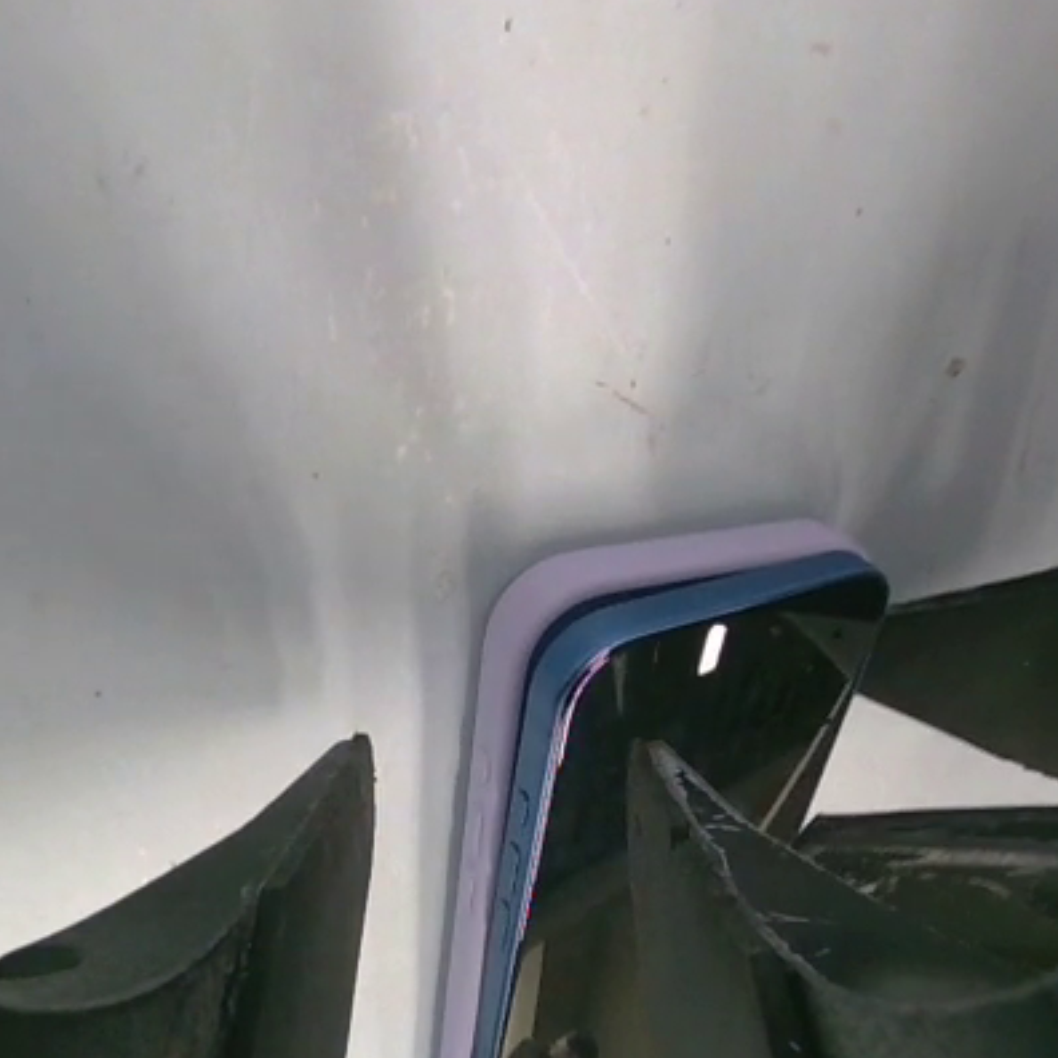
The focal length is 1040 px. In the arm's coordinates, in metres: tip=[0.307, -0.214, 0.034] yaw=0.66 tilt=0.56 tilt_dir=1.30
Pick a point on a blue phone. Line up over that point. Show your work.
Blue phone: at (733, 669)
Spot straight below the gripper: (438, 677)
Gap right in the image ≈ 0.044 m
Gap up in the image ≈ -0.001 m
Image right, in the arm's axes = (cos(yaw), sin(yaw)) = (cos(0.66), sin(0.66)) = (0.790, 0.613)
Image up, in the arm's axes = (-sin(yaw), cos(yaw)) = (-0.613, 0.790)
Move = gap right * image right + gap up * image up = 0.044 * (0.790, 0.613) + (-0.001) * (-0.613, 0.790) = (0.035, 0.026) m
New position = tip + move = (0.307, -0.214) + (0.035, 0.026) = (0.342, -0.188) m
Distance to move = sqrt(0.035^2 + 0.026^2) = 0.044 m
Lined up already (within 0.02 m)? 0.044 >= 0.02, so no
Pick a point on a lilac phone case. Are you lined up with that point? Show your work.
Lilac phone case: at (573, 578)
Spot straight below the gripper: (438, 677)
Gap right in the image ≈ 0.020 m
Gap up in the image ≈ 0.016 m
Image right, in the arm's axes = (cos(yaw), sin(yaw)) = (cos(0.66), sin(0.66)) = (0.790, 0.613)
Image up, in the arm's axes = (-sin(yaw), cos(yaw)) = (-0.613, 0.790)
Move = gap right * image right + gap up * image up = 0.020 * (0.790, 0.613) + 0.016 * (-0.613, 0.790) = (0.006, 0.025) m
New position = tip + move = (0.307, -0.214) + (0.006, 0.025) = (0.313, -0.189) m
Distance to move = sqrt(0.006^2 + 0.025^2) = 0.026 m
Lined up (within 0.02 m)? 0.026 >= 0.02, so no
